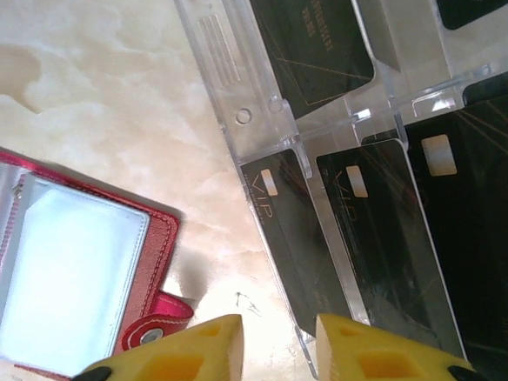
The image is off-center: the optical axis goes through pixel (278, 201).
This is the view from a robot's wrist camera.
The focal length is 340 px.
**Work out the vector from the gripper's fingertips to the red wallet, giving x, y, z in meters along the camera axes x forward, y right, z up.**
[0.076, -0.104, 0.020]

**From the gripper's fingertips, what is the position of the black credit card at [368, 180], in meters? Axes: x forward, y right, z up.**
[0.014, 0.028, 0.042]

